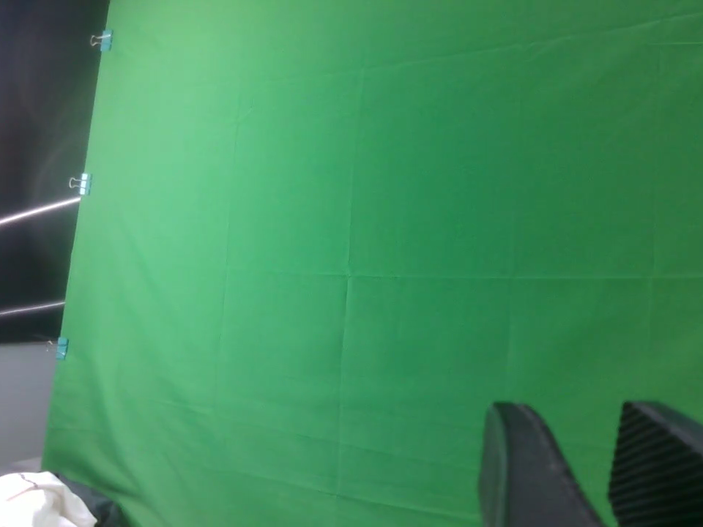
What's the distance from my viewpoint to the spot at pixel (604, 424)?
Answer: The depth of the spot at pixel (604, 424) is 64 centimetres.
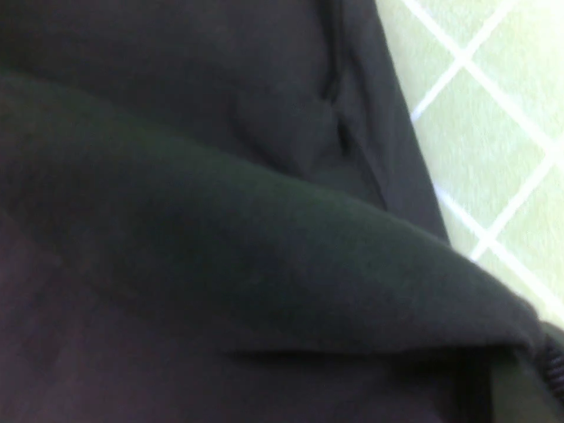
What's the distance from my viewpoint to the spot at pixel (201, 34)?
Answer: The depth of the spot at pixel (201, 34) is 17 centimetres.
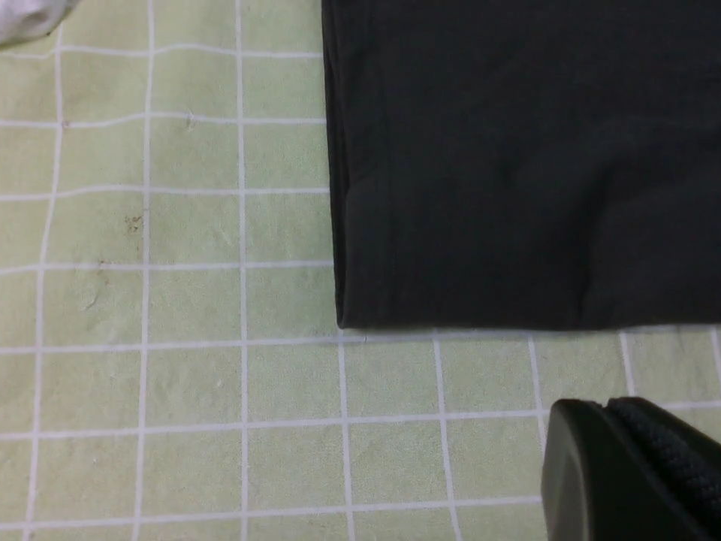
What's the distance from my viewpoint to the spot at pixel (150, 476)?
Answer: The depth of the spot at pixel (150, 476) is 31 centimetres.
